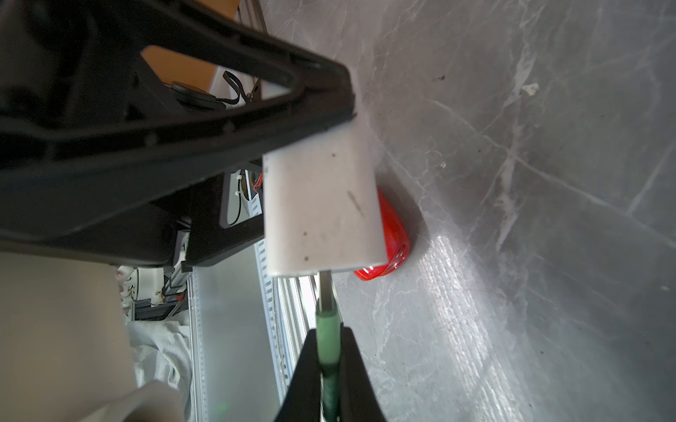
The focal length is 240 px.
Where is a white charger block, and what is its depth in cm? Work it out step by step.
Position in the image: (320, 194)
Opposite edges: (264, 203), (375, 186)
Size in pixels = sqrt((375 - 264)^2 + (203 - 186)^2) = 112 px
True size: about 3.0 cm
Depth = focal length * true size / size in pixels = 240 * 3.0 / 112 = 6.4 cm
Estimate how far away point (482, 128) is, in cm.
14.6
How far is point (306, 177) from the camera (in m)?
0.062
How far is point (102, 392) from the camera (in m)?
0.071
